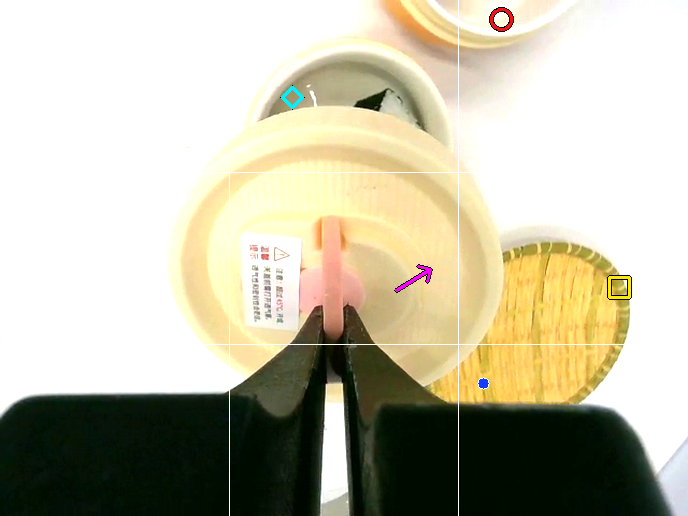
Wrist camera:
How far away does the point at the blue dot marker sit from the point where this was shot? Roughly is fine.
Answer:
0.35 m
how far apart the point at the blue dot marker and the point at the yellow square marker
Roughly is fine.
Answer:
0.13 m
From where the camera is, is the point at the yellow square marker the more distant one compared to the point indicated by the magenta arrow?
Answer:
yes
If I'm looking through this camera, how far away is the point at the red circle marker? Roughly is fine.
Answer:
0.23 m
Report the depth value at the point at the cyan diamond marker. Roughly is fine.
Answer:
0.21 m
